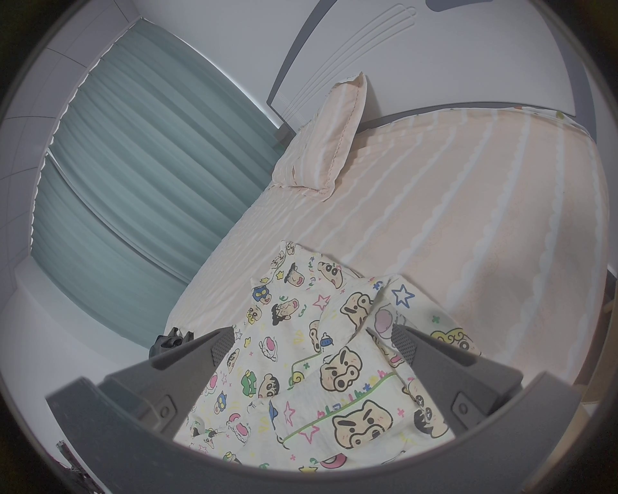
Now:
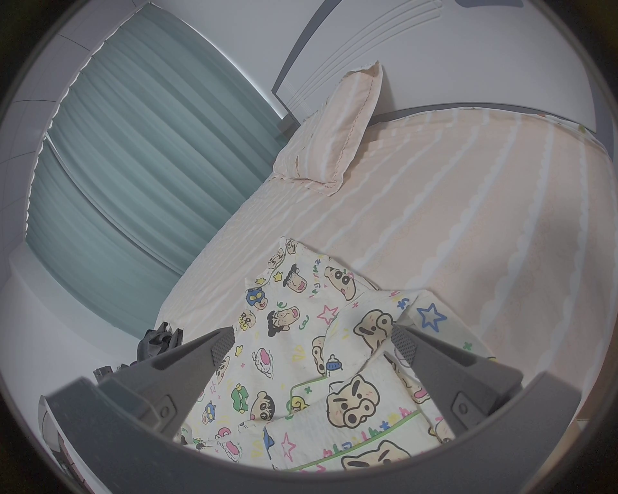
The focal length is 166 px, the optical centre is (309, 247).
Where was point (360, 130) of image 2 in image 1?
[349, 138]
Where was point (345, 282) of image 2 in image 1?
[334, 273]
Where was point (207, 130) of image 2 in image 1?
[206, 142]
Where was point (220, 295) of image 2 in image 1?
[228, 296]
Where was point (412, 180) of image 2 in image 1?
[393, 183]
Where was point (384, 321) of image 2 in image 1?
[363, 301]
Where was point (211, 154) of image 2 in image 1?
[212, 165]
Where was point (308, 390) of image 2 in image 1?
[306, 366]
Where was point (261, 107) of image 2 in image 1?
[257, 118]
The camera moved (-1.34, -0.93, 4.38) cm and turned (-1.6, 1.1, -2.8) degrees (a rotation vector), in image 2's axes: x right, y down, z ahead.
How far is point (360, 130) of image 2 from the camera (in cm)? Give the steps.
Same point in image 1: (349, 138)
Lens distortion: too large to triangulate
Depth by eye ≈ 39.2 cm
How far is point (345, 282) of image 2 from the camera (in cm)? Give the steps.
Same point in image 1: (334, 273)
Lens distortion: small
With the camera's turn undone = (334, 273) rotated by (1.6, -1.1, 2.8) degrees = (329, 269)
Parallax in x = 329 − 345 = -16 px
Pixels from centre = 329 − 309 = 20 px
Depth = (focal length × move right − pixels from centre × move ahead) / parallax = (166 × (-1.34) − 20 × 4.38) / (-16) = (-222.44 − 87.6) / (-16) = -310.04 / (-16) = 19.4 cm
